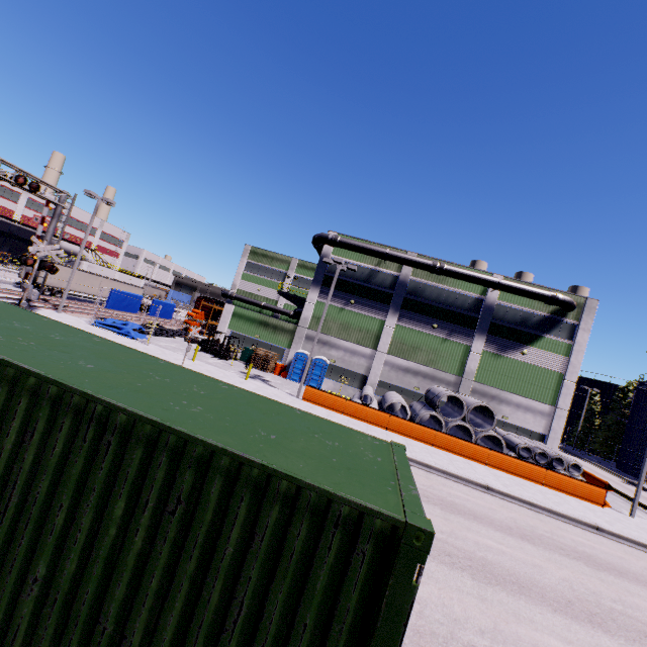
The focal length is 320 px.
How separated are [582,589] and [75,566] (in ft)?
43.2

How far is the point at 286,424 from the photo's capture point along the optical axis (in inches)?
148

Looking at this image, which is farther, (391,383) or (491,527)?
(391,383)

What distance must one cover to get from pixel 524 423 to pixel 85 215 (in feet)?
280

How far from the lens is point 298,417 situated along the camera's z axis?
13.9 ft

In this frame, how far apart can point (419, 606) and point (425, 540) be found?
6.40 meters

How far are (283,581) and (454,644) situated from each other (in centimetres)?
611

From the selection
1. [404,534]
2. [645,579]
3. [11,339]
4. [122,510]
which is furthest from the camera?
[645,579]

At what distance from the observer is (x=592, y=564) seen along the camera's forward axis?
11.4 metres

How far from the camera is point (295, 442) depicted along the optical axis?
10.7ft

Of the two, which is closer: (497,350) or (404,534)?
(404,534)

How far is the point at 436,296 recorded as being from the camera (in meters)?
30.6

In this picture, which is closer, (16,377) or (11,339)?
(16,377)

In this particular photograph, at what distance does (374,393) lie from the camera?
100 ft

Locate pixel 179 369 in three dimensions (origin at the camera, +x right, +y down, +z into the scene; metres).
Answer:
(-2.13, 0.68, 4.77)

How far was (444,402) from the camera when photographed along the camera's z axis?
29.6 meters

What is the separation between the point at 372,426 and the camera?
21125 millimetres

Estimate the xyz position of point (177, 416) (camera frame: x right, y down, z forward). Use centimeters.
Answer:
(-133, 84, 295)

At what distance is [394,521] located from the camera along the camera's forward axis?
2.32 m

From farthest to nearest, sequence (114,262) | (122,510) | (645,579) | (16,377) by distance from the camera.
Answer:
(114,262)
(645,579)
(16,377)
(122,510)

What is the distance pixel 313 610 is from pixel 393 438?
1846cm

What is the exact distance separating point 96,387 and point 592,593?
45.7ft

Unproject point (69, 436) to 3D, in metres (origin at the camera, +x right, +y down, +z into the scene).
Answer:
(-2.22, 0.99, 2.83)
